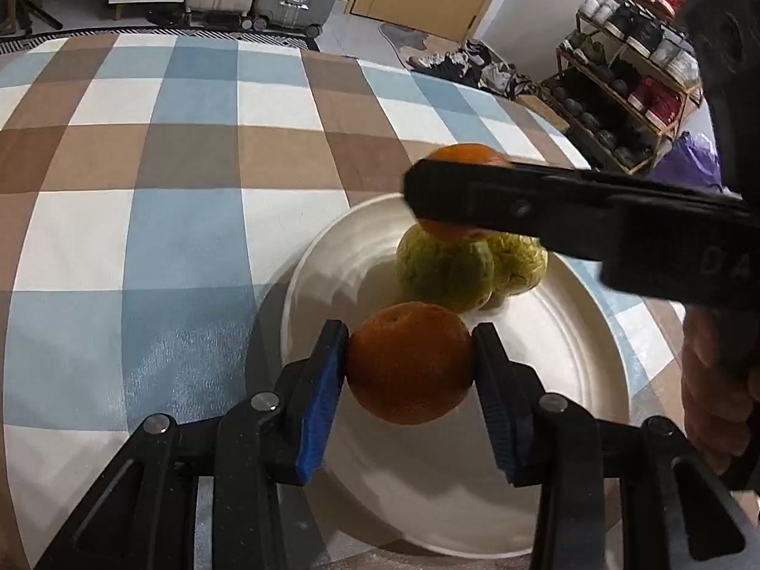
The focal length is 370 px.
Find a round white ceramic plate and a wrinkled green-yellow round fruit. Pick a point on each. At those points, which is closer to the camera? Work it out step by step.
Round white ceramic plate: pixel (430, 479), depth ≈ 15.5 cm
Wrinkled green-yellow round fruit: pixel (450, 277), depth ≈ 18.9 cm
Depths: 15.5 < 18.9
Answer: round white ceramic plate
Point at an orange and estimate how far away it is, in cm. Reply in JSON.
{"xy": [410, 356], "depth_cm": 10.5}
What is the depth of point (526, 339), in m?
0.239
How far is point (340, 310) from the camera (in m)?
0.196
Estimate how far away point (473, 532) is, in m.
0.133
